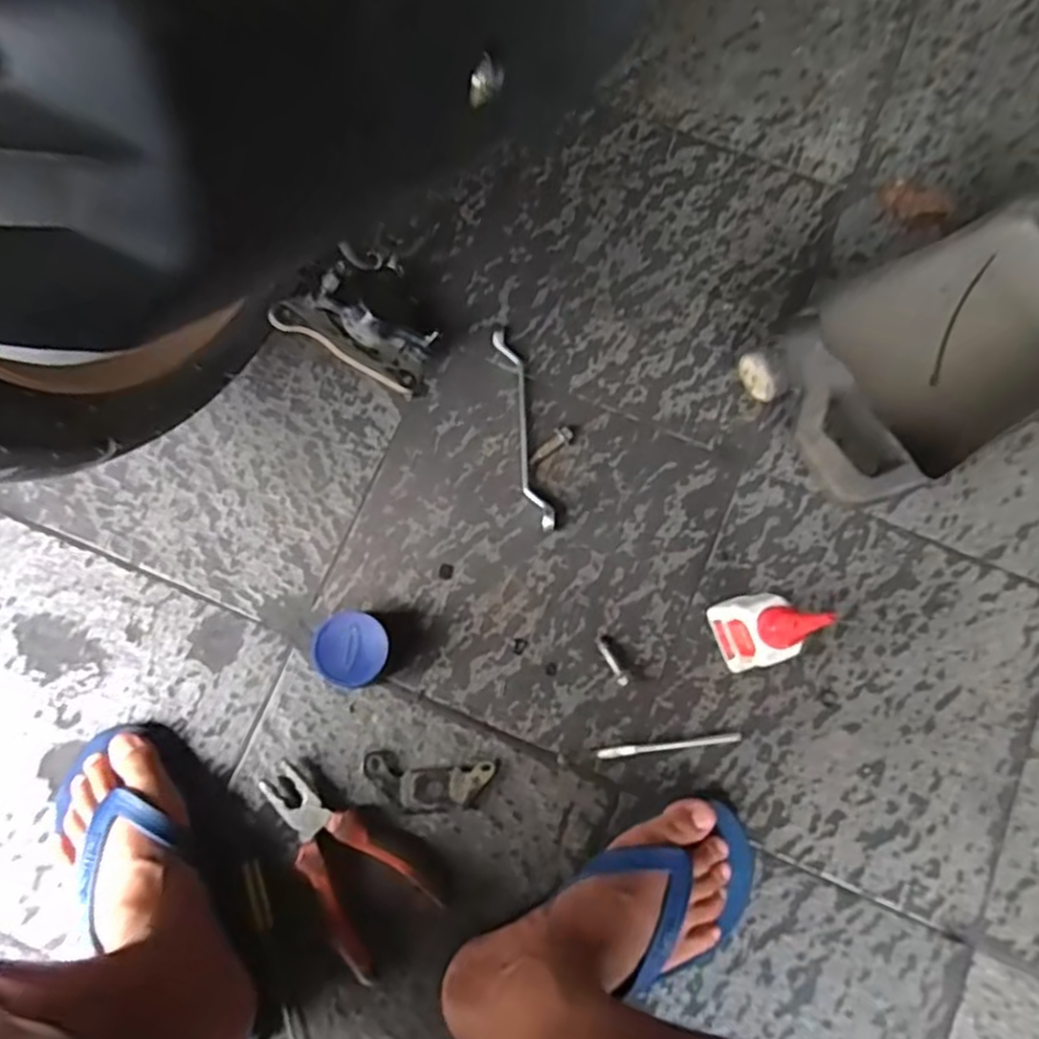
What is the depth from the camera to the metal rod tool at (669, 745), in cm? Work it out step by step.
Edges: (595, 755), (742, 737)
Physical span across the line of sight: about 12.4 cm
Span in pixels = sqrt((742 - 595)^2 + (755 - 737)^2) = 148 px
Focal length: about 710 px
Distance = focal length * physical span / span in pixels = 710 * 12.4 / 148 = 59.5 cm
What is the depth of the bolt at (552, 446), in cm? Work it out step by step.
Edges: (529, 460), (573, 430)
Physical span across the line of sight: about 4.8 cm
Span in pixels = sqrt((573 - 529)^2 + (460 - 430)^2) = 53 px
Distance = focal length * physical span / span in pixels = 710 * 4.8 / 53 = 64.3 cm
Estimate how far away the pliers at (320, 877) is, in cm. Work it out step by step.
Edges: (266, 779), (368, 985)
Physical span across the line of sight: about 18.4 cm
Span in pixels = sqrt((368 - 266)^2 + (985 - 779)^2) = 230 px
Distance = focal length * physical span / span in pixels = 710 * 18.4 / 230 = 56.8 cm
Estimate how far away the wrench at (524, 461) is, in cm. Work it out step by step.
Edges: (501, 326), (544, 532)
Physical span across the line of sight: about 18.8 cm
Span in pixels = sqrt((544 - 501)^2 + (532 - 326)^2) = 210 px
Distance = focal length * physical span / span in pixels = 710 * 18.8 / 210 = 63.6 cm
